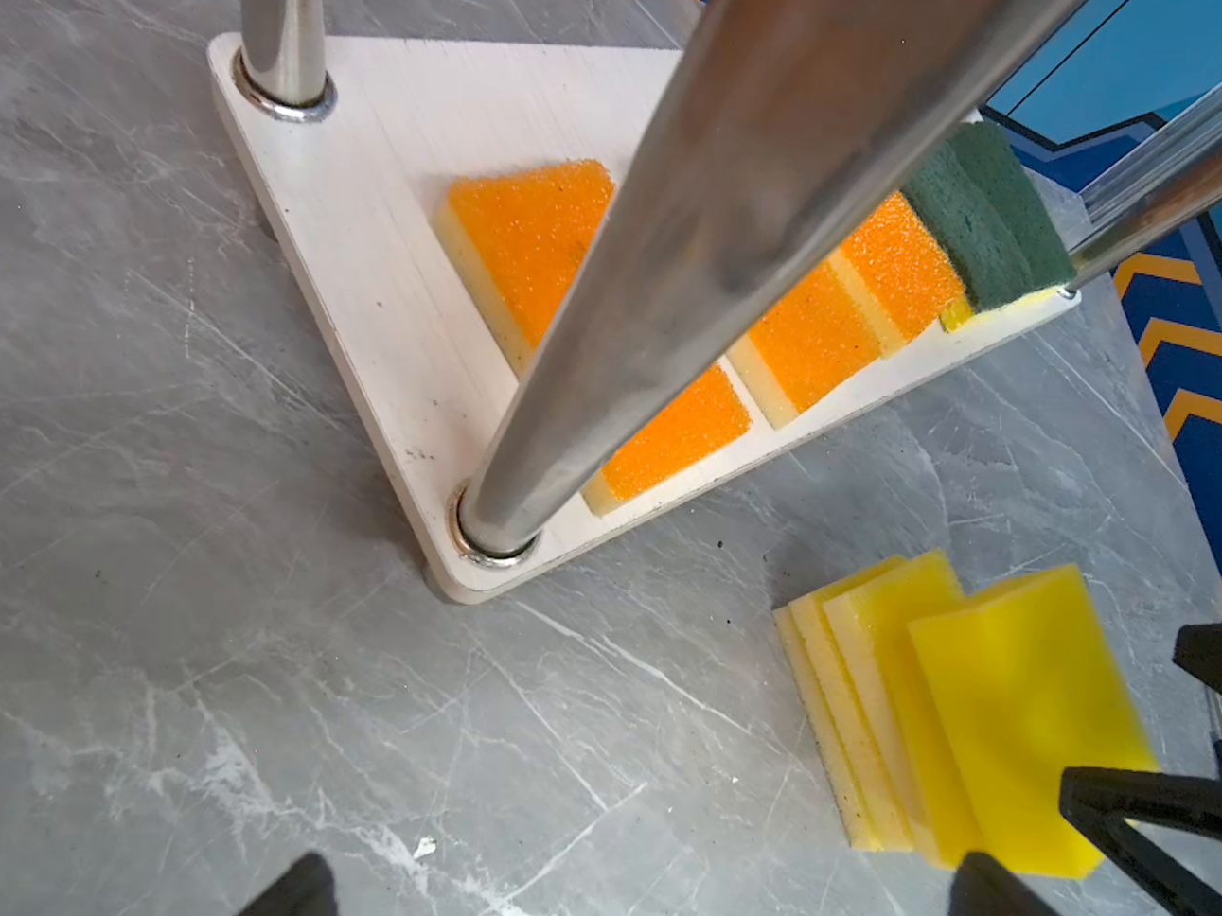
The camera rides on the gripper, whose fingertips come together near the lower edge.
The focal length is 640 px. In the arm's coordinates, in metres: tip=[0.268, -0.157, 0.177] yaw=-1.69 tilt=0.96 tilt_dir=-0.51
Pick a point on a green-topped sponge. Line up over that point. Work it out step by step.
Green-topped sponge: at (975, 199)
Going straight down, the gripper lands at: (429, 843)
Gap right in the image ≈ 0.256 m
Gap up in the image ≈ 0.327 m
Image right, in the arm's axes = (cos(yaw), sin(yaw)) = (cos(-1.69), sin(-1.69)) = (-0.119, -0.993)
Image up, in the arm's axes = (-sin(yaw), cos(yaw)) = (0.993, -0.119)
Move = gap right × image right + gap up × image up = 0.256 × (-0.119, -0.993) + 0.327 × (0.993, -0.119) = (0.294, -0.293) m
Goal = tip + move = (0.268, -0.157) + (0.294, -0.293) = (0.562, -0.450) m
Distance to move = √(0.294² + (-0.293)²) = 0.415 m
Lined up before the move (within 0.02 m)? 0.415 ≥ 0.02, so no
